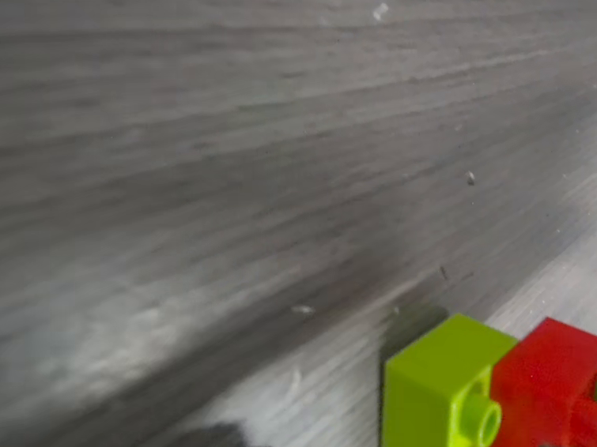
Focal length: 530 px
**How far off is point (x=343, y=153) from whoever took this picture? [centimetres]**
~10 centimetres

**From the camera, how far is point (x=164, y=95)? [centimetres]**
~8 centimetres

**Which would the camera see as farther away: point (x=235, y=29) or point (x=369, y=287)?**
Point (x=369, y=287)

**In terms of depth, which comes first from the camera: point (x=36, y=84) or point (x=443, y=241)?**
Point (x=36, y=84)

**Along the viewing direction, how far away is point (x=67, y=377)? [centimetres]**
~8 centimetres

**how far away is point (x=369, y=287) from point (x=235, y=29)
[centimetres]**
~6 centimetres

